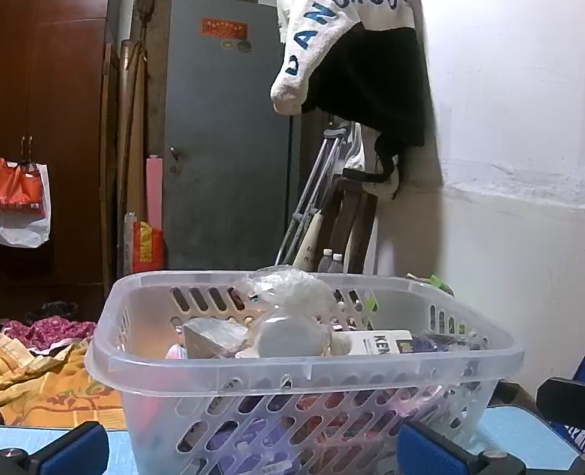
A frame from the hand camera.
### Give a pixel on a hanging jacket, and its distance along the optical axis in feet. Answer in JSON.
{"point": [354, 55], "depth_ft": 4}

